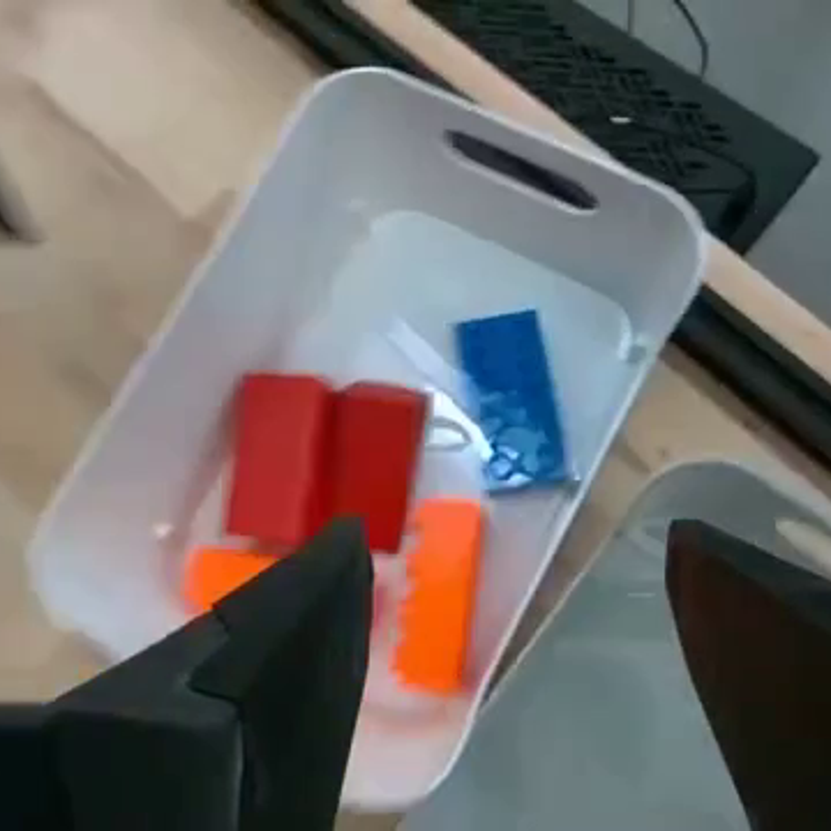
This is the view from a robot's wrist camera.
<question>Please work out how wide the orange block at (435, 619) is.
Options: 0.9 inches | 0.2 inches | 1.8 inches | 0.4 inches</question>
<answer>0.9 inches</answer>
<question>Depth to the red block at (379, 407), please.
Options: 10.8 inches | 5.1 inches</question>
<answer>10.8 inches</answer>
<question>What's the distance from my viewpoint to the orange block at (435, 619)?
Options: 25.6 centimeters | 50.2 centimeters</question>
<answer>25.6 centimeters</answer>
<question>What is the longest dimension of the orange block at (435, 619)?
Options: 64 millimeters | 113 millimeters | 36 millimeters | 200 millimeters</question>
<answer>64 millimeters</answer>
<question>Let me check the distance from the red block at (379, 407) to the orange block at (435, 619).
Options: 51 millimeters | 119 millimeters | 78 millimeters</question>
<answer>78 millimeters</answer>
